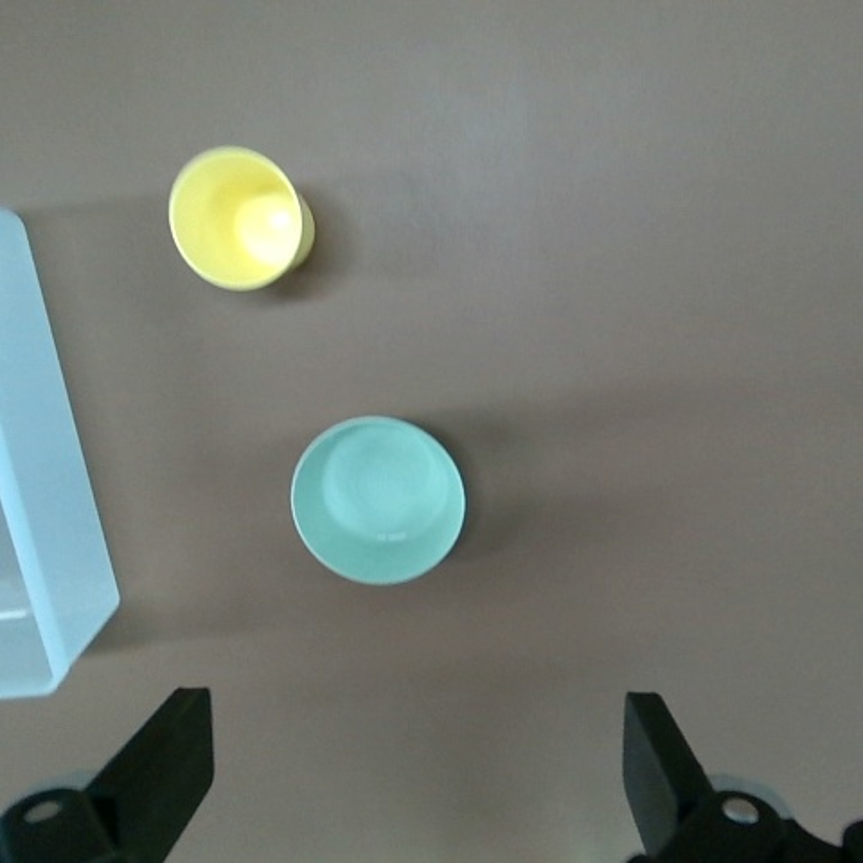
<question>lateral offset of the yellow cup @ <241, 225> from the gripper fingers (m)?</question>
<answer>left 0.142</answer>
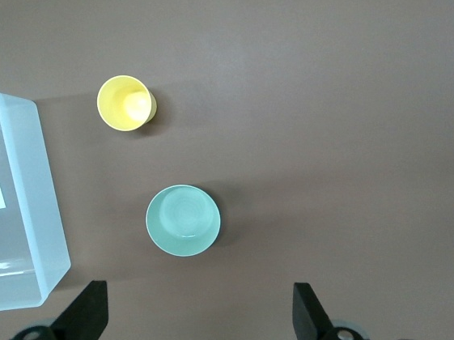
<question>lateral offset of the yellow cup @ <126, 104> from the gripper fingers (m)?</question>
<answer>left 0.146</answer>
